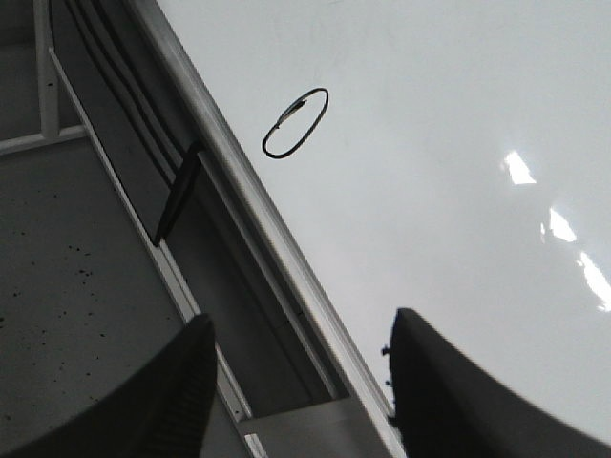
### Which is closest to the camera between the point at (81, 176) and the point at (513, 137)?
point at (513, 137)

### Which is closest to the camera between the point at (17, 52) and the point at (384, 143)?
point at (384, 143)

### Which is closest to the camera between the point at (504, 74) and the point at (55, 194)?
point at (504, 74)

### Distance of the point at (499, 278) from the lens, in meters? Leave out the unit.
0.299

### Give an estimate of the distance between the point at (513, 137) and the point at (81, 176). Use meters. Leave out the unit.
1.112

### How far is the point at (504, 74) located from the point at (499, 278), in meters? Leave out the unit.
0.127

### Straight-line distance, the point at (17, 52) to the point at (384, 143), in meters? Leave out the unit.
1.242

